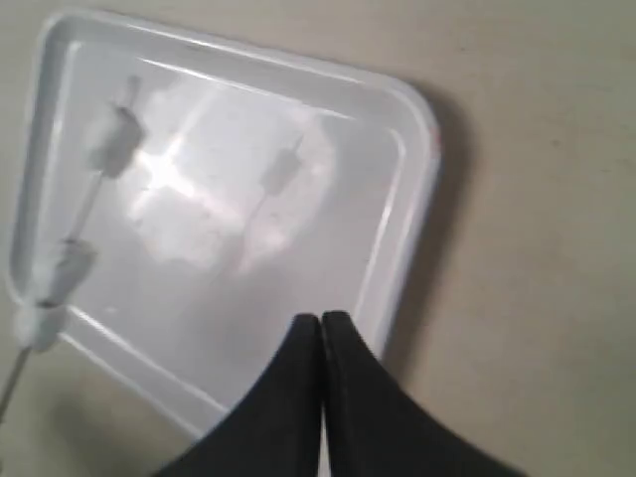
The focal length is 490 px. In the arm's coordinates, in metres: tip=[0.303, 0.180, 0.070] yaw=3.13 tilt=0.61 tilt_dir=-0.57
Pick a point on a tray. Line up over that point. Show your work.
Tray: pixel (270, 201)
Where the gripper would land: (429, 294)
Offset right in the image ≈ -0.078 m
Offset up in the image ≈ 0.036 m
Image right, in the arm's axes = (cos(yaw), sin(yaw)) = (cos(3.13), sin(3.13)) = (-1.000, 0.012)
Image up, in the arm's axes = (-sin(yaw), cos(yaw)) = (-0.012, -1.000)
Move = offset right × image right + offset up × image up = -0.078 × (-1.000, 0.012) + 0.036 × (-0.012, -1.000) = (0.078, -0.037) m
New position = tip + move = (0.303, 0.180) + (0.078, -0.037) = (0.381, 0.143) m
Length of the move = √(0.078² + (-0.037)²) = 0.086 m
Lined up before moving (within 0.02 m)? 0.086 ≥ 0.02, so no
